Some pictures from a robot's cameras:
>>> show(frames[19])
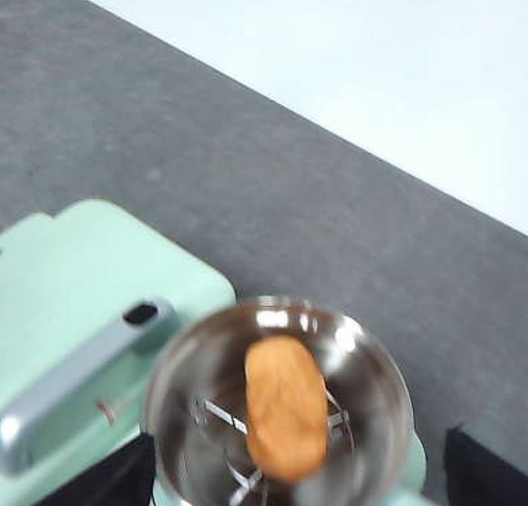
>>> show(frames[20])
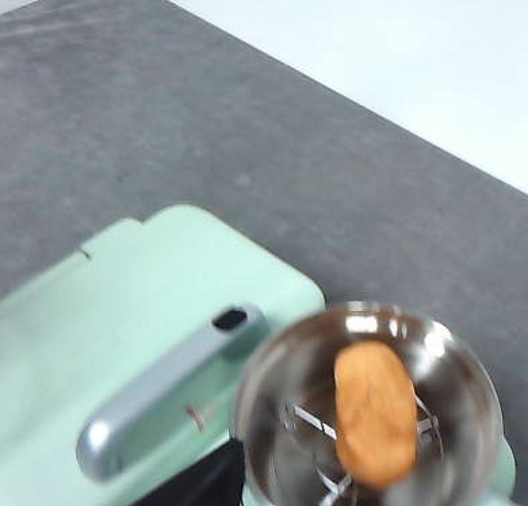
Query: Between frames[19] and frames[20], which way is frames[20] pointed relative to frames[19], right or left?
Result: left
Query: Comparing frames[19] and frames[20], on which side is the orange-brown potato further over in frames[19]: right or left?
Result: left
